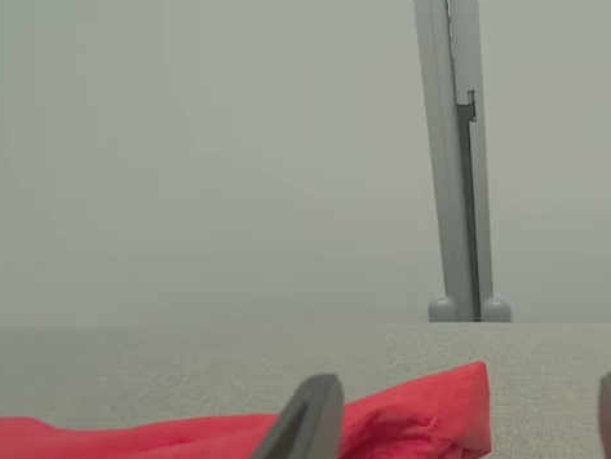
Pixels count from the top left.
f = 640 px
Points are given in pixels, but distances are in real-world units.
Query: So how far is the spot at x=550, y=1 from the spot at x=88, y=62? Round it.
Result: I get 57 cm.
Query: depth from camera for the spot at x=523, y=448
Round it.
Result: Looks like 33 cm.
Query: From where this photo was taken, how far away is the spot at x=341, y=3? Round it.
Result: The depth is 77 cm.
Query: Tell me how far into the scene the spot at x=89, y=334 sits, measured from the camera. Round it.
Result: Its depth is about 63 cm.
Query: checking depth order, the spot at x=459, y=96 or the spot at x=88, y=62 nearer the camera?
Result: The spot at x=459, y=96 is the nearer one.
